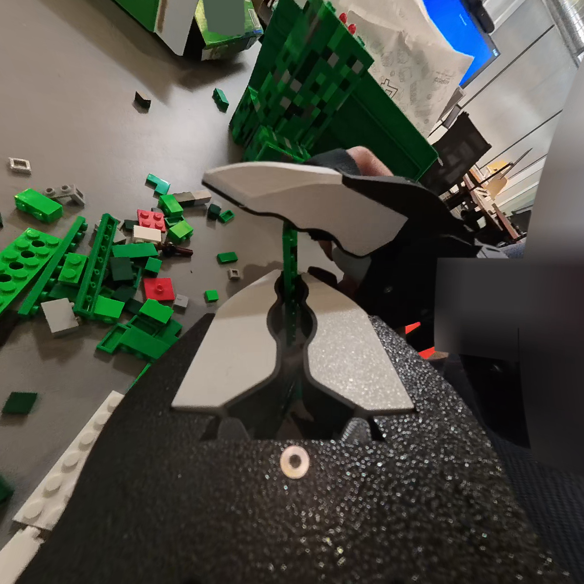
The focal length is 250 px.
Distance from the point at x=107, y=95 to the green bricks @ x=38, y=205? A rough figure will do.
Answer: around 14cm
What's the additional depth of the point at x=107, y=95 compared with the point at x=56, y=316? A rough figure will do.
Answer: around 9cm
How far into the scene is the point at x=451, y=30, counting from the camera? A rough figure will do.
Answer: around 394cm
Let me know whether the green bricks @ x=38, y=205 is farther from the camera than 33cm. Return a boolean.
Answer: false
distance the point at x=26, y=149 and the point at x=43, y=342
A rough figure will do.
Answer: around 13cm
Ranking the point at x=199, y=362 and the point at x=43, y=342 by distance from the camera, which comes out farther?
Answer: the point at x=43, y=342
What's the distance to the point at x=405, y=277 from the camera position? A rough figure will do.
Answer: around 14cm
